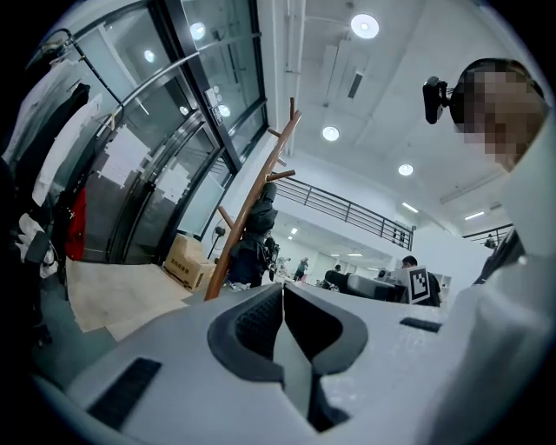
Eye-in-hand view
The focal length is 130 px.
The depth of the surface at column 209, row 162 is 2.1 m.
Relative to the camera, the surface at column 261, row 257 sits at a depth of 0.3 m.
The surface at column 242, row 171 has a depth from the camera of 3.1 m.
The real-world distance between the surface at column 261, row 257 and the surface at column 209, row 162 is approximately 2.5 m.
